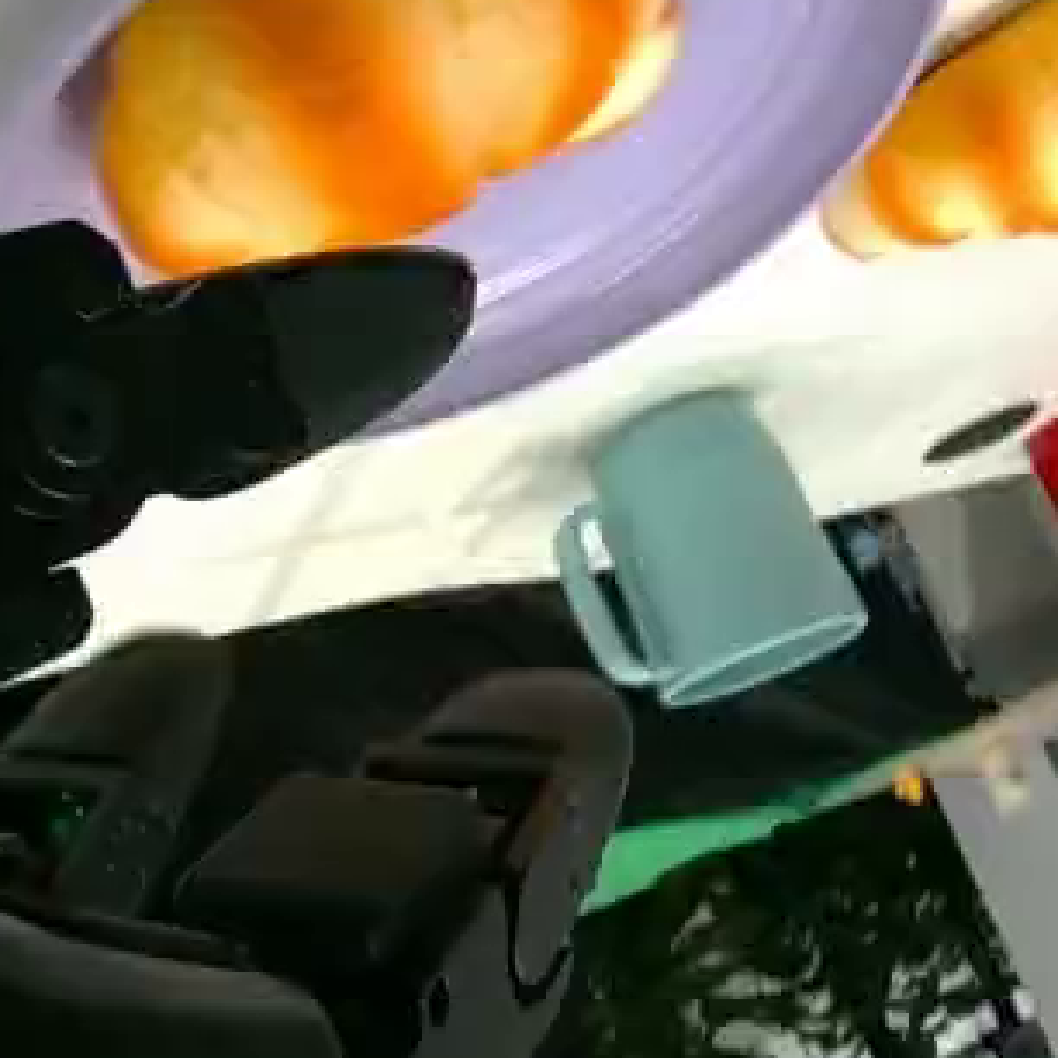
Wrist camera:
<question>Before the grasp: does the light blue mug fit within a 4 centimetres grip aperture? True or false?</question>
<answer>false</answer>
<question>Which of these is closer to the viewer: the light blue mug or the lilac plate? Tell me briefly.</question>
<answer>Going with the lilac plate.</answer>
